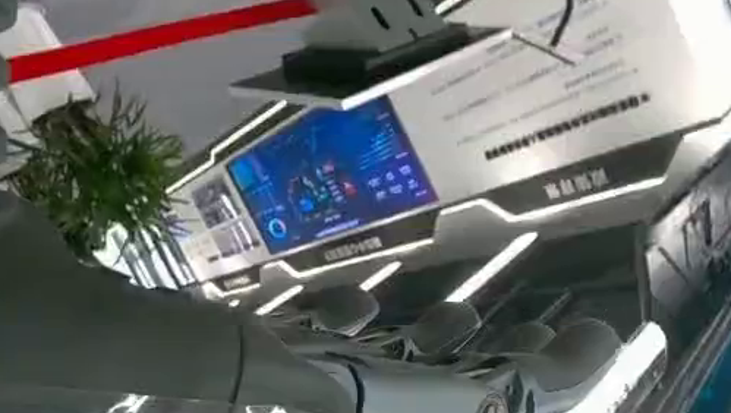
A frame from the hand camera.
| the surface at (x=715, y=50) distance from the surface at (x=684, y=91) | 388 millimetres |
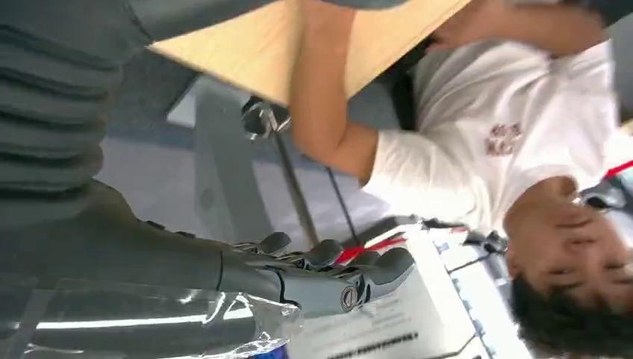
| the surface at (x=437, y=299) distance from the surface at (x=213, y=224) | 4503 millimetres |
